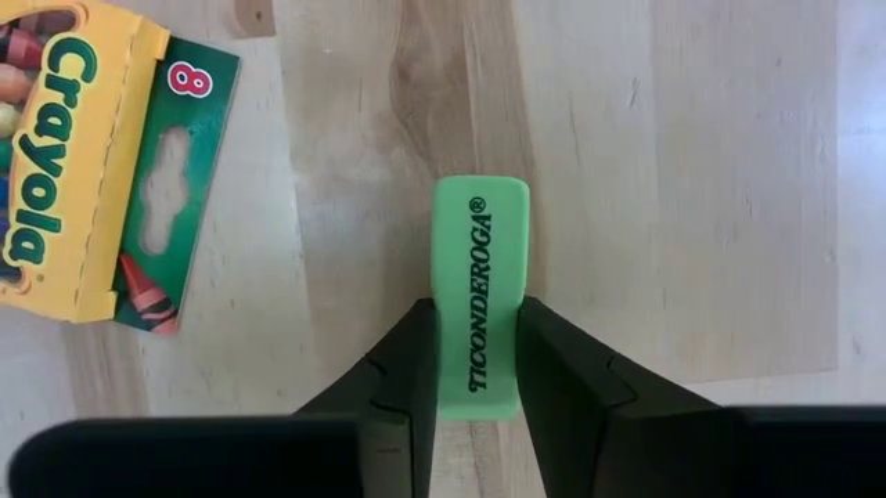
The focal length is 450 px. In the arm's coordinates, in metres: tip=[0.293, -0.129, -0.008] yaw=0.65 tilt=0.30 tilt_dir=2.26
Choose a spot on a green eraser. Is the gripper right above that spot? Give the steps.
Green eraser: at (479, 289)
Where the gripper would land: (483, 323)
Gap right in the picture: about -0.002 m
Gap up in the picture: about 0.009 m
Picture right, in the arm's axes = (cos(yaw), sin(yaw)) = (cos(0.65), sin(0.65)) = (0.796, 0.605)
Picture up, in the arm's axes = (-sin(yaw), cos(yaw)) = (-0.605, 0.796)
Move = gap right * picture right + gap up * picture up = -0.002 * (0.796, 0.605) + 0.009 * (-0.605, 0.796) = (-0.007, 0.006) m
Target = tip + move = (0.293, -0.129) + (-0.007, 0.006) = (0.286, -0.123) m
Length of the move = sqrt((-0.007)^2 + 0.006^2) = 0.009 m
Lined up (within 0.02 m)? 0.009 < 0.02, so yes
